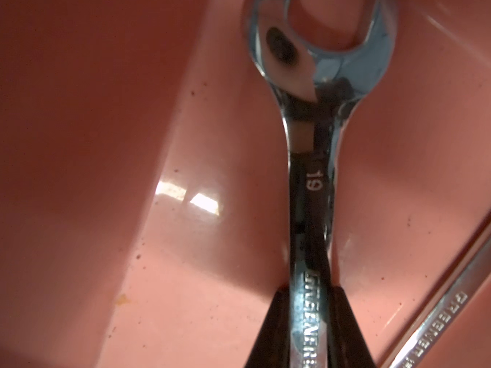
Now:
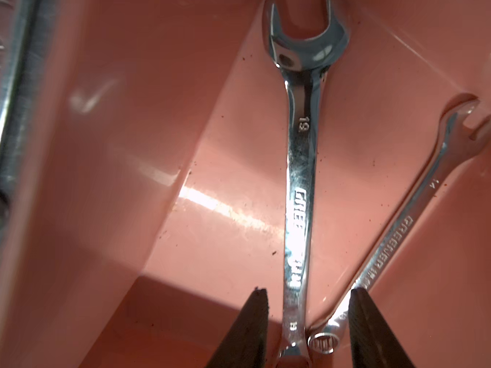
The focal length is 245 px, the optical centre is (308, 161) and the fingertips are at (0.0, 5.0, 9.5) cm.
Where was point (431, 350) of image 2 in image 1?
out of view
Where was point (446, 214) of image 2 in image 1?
out of view
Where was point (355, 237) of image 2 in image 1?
[380, 319]
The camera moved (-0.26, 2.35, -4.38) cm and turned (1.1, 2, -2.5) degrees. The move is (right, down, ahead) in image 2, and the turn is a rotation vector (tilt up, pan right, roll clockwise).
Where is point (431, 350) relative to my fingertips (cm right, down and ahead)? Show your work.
Same point in image 1: out of view, so can't triangulate
Depth by eye ~ 12.3 cm
Right of the camera ~ 6.2 cm
Down from the camera ~ 8.9 cm
From the fingertips = (right, down, depth) - fingertips = (6.2, 8.9, 12.3) - (0.0, 5.0, 9.5) = (6.2, 3.9, 2.8) cm
Between the fingers? no
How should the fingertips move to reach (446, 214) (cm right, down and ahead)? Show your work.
Same point in image 1: out of view, so can't triangulate
Depth by eye ~ 14.4 cm
Right of the camera ~ 8.1 cm
Down from the camera ~ 2.9 cm
From the fingertips = (right, down, depth) - fingertips = (8.1, 2.9, 14.4) - (0.0, 5.0, 9.5) = (8.1, -2.1, 4.9) cm
Between the fingers? no
